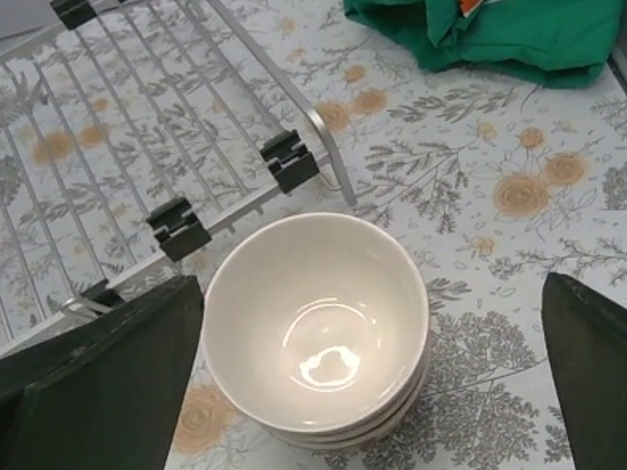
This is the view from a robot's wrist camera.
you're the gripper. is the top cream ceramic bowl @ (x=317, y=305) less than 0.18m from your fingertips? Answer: nope
